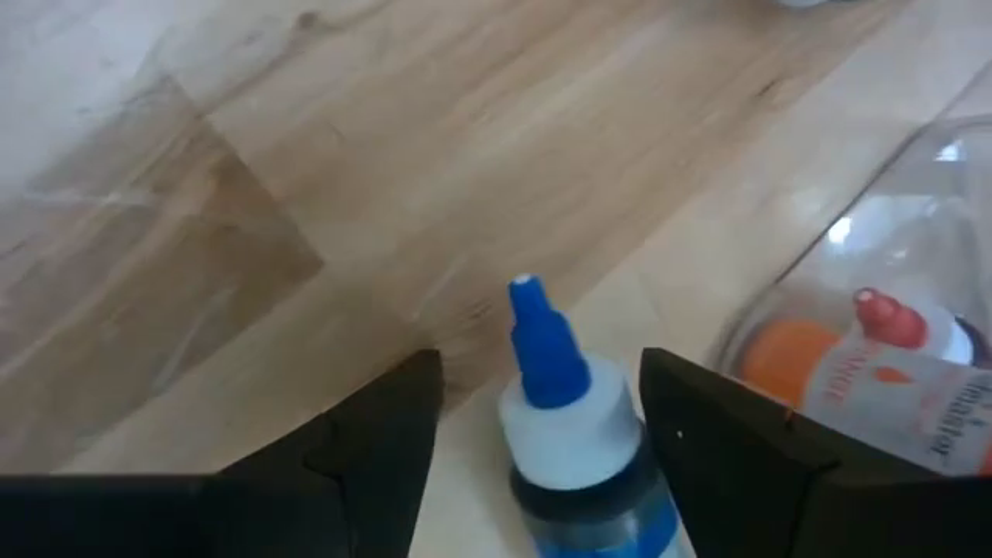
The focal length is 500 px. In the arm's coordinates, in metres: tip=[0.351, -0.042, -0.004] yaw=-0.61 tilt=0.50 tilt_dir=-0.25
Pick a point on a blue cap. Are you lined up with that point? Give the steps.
Blue cap: at (555, 380)
Going straight down, the gripper lands at: (545, 371)
Offset right in the image ≈ -0.005 m
Offset up in the image ≈ 0.003 m
Image right, in the arm's axes = (cos(yaw), sin(yaw)) = (cos(-0.61), sin(-0.61)) = (0.820, -0.573)
Image up, in the arm's axes = (-sin(yaw), cos(yaw)) = (0.573, 0.820)
Move = offset right * image right + offset up * image up = -0.005 * (0.820, -0.573) + 0.003 * (0.573, 0.820) = (-0.002, 0.005) m
Target = tip + move = (0.351, -0.042) + (-0.002, 0.005) = (0.349, -0.037) m
Distance to move = sqrt((-0.002)^2 + 0.005^2) = 0.005 m
Lined up (within 0.02 m)? 0.005 < 0.02, so yes
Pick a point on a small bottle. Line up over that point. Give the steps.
Small bottle: at (586, 481)
Going straight down, the gripper lands at: (545, 371)
Offset right in the image ≈ -0.001 m
Offset up in the image ≈ -0.016 m
Image right, in the arm's axes = (cos(yaw), sin(yaw)) = (cos(-0.61), sin(-0.61)) = (0.820, -0.573)
Image up, in the arm's axes = (-sin(yaw), cos(yaw)) = (0.573, 0.820)
Move = offset right * image right + offset up * image up = -0.001 * (0.820, -0.573) + (-0.016) * (0.573, 0.820) = (-0.010, -0.013) m
Target = tip + move = (0.351, -0.042) + (-0.010, -0.013) = (0.341, -0.055) m
Distance to move = sqrt((-0.010)^2 + (-0.013)^2) = 0.016 m
Lined up before the move (within 0.02 m)? 0.016 < 0.02, so yes
